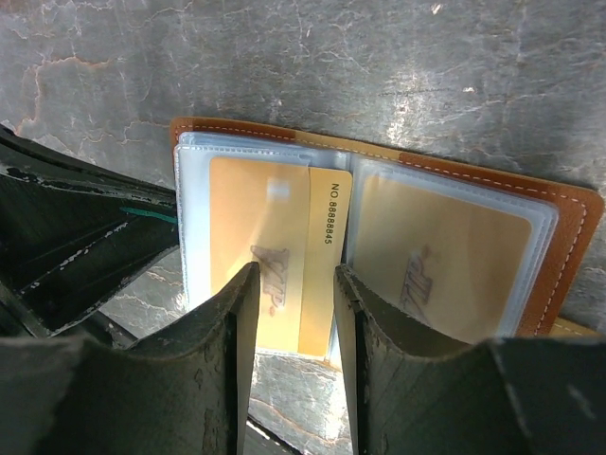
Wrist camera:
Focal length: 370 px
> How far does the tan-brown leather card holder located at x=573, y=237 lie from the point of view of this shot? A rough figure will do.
4 inches
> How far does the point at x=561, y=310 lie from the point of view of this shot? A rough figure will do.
5 inches
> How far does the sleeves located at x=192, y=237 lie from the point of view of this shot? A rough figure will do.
6 inches
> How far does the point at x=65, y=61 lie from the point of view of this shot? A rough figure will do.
8 inches
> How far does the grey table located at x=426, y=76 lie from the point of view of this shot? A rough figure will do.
5 inches
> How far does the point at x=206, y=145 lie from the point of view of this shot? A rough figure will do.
6 inches
